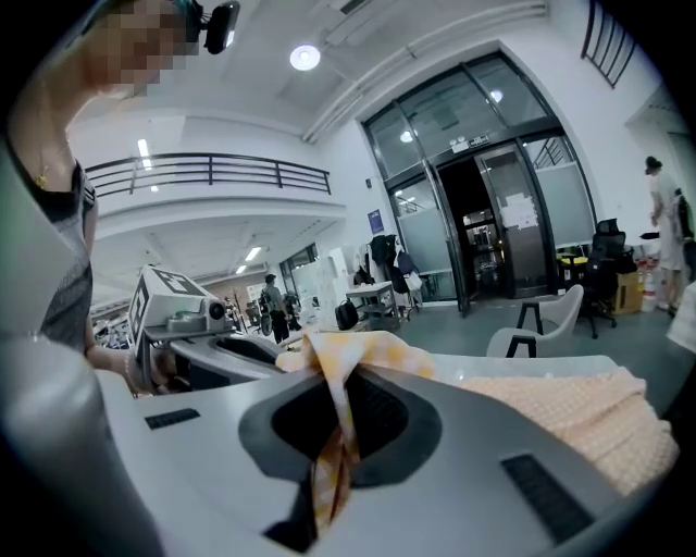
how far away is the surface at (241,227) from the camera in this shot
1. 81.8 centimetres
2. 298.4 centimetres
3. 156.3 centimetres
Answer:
2
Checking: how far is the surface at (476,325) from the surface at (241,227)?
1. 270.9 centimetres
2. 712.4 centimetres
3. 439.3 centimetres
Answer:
3
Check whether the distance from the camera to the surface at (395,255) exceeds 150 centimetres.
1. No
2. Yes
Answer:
2
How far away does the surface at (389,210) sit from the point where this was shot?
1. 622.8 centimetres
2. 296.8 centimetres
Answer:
2
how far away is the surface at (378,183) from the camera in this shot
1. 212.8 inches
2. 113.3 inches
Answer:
2
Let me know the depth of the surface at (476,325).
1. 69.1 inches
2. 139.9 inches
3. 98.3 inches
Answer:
1
